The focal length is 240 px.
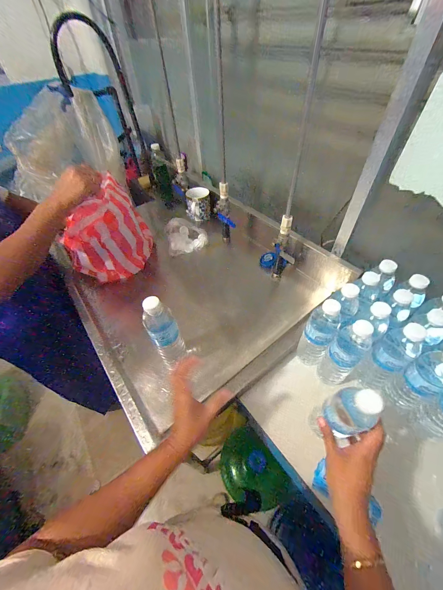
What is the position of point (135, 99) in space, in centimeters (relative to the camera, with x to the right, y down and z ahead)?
(-46.4, -105.7, 128.3)

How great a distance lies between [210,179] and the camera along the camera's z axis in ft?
3.365

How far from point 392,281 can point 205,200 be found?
662 mm

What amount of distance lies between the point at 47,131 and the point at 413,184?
3.883ft

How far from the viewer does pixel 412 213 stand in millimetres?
473

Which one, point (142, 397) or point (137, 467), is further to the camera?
point (142, 397)

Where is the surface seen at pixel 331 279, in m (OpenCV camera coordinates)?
(0.306, -0.044, 0.661)

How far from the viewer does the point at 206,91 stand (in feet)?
2.750

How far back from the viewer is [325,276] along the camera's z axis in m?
0.674

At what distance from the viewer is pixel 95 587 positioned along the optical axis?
0.175 meters

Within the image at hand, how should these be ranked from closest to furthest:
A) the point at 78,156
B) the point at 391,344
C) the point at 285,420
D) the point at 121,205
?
the point at 391,344 → the point at 285,420 → the point at 121,205 → the point at 78,156

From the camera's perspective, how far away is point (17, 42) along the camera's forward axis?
1.010 metres

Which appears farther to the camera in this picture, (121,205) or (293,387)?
(121,205)

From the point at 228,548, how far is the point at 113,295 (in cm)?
65.8

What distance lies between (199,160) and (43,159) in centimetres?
63.2

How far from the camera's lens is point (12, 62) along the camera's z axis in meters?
1.037

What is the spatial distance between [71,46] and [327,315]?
1.609 meters

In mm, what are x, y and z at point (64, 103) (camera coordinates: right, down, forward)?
(-579, -704, 873)

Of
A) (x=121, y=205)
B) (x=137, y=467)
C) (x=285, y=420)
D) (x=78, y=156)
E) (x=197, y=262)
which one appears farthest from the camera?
(x=78, y=156)

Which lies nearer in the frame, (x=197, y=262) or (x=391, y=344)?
(x=391, y=344)

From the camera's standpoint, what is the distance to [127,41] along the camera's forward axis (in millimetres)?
1122

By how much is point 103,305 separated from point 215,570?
0.648m

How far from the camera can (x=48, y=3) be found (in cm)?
98.5
